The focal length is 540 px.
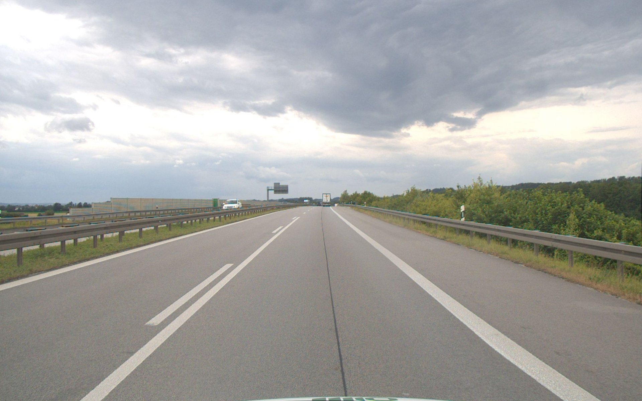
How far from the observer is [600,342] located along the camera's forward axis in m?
5.93

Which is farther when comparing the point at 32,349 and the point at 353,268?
the point at 353,268

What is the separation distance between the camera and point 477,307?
25.7ft

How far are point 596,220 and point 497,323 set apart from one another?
16.6 meters

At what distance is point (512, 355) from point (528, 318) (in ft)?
6.44

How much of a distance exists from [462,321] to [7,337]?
537cm

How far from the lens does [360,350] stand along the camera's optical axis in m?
5.53

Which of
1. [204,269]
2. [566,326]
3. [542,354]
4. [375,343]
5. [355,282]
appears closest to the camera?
[542,354]

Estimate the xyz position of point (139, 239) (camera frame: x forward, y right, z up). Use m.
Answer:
(19.03, -6.58, -1.43)

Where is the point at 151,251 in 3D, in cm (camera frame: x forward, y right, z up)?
(1542, -498, -149)

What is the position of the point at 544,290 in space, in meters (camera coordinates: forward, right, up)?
(9.35, 3.79, -1.54)

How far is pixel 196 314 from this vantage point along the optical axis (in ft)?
23.6

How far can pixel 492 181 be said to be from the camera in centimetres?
3063

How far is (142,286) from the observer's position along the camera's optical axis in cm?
940

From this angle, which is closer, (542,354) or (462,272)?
(542,354)

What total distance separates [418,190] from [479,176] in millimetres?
27736

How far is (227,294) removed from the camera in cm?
872

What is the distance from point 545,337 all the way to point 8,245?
9.82 meters

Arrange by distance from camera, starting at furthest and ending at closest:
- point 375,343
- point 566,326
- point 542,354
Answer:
point 566,326 → point 375,343 → point 542,354

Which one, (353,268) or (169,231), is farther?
(169,231)

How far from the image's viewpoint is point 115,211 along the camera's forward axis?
6175 cm

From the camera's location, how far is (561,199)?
21822 millimetres

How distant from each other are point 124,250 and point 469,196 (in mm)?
19056
